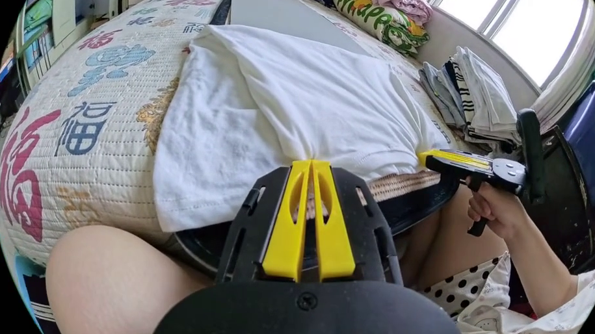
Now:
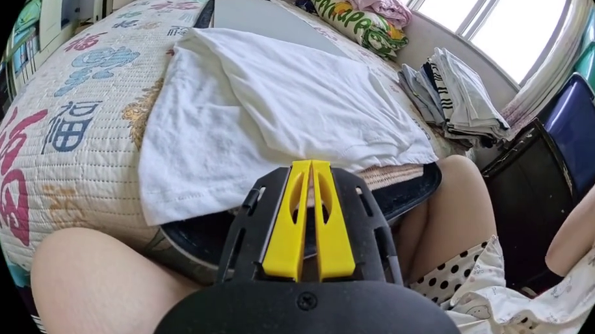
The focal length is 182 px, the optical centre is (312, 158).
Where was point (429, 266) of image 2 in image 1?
[437, 277]
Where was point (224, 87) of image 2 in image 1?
[240, 88]
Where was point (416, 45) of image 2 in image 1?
[437, 42]
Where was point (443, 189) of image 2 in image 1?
[458, 199]
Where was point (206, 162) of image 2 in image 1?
[221, 168]
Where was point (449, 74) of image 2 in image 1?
[471, 74]
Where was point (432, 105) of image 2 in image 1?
[453, 107]
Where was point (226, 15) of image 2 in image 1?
[243, 11]
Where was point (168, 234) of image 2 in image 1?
[182, 241]
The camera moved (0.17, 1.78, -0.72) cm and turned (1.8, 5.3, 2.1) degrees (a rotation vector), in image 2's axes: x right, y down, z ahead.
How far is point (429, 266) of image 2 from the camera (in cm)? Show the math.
In image 1: (437, 277)
Lens distortion: too large to triangulate
Depth ≈ 37.3 cm
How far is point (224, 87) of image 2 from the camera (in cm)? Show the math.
In image 1: (240, 88)
Lens distortion: too large to triangulate
Depth ≈ 27.6 cm
